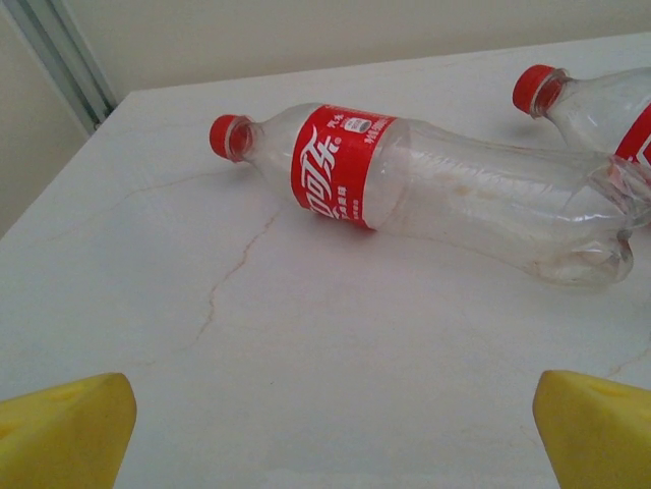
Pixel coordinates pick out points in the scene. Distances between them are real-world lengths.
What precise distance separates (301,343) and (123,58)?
1.327ft

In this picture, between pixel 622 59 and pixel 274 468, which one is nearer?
pixel 274 468

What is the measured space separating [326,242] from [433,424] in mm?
115

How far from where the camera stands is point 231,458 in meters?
0.160

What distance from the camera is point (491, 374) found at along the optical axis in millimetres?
168

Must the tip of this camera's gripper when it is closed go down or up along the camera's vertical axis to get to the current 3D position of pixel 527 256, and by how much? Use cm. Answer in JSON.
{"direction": "up", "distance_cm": 2.9}

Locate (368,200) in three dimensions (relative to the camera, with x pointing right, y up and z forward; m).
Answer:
(0.021, 0.022, 0.201)

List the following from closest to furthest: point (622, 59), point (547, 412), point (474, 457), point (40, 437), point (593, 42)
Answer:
1. point (40, 437)
2. point (547, 412)
3. point (474, 457)
4. point (622, 59)
5. point (593, 42)

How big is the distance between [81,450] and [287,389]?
10.8cm

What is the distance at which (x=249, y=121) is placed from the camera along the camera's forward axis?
0.261 meters

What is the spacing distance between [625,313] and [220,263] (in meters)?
0.207

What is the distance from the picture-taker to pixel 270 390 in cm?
17.8

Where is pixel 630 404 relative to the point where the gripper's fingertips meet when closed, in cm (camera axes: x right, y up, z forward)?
(5.4, 0.6, -2.2)

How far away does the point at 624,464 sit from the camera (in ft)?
0.220

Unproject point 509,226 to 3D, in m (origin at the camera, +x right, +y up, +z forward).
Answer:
(0.080, 0.008, 0.174)

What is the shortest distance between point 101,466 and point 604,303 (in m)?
0.203

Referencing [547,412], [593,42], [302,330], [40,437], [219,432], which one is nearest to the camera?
[40,437]

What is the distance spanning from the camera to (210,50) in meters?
0.420

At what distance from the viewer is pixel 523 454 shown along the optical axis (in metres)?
0.145

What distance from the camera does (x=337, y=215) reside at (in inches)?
8.76

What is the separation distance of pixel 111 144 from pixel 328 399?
0.320 metres

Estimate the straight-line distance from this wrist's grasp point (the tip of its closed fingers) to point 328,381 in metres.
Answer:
0.087

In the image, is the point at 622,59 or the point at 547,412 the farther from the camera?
the point at 622,59

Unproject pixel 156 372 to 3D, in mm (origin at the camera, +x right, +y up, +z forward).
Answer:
(-82, -62, 193)

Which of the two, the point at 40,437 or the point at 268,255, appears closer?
the point at 40,437

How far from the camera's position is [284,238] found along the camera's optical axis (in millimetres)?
244

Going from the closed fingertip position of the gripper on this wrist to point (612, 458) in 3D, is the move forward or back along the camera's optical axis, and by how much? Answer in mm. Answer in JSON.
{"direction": "back", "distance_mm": 24}
